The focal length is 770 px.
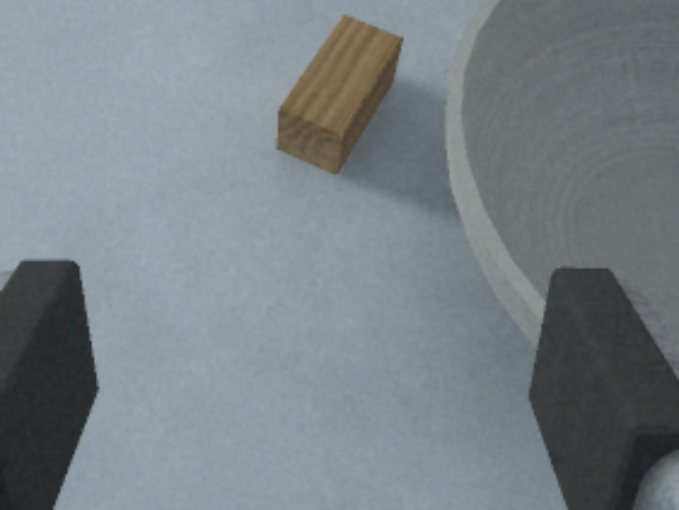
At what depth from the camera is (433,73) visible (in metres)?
0.220

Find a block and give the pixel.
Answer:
[339,95]

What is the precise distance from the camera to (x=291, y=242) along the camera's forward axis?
7.41 inches

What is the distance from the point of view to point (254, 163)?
19.9cm

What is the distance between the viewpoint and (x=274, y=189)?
0.641 ft

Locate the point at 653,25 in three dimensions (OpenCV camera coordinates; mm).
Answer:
(82, -60, 205)

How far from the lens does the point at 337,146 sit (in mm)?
188

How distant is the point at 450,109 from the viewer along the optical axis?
15.5 centimetres

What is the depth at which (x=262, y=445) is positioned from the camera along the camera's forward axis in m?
0.164

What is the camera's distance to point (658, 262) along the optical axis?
19.1 centimetres
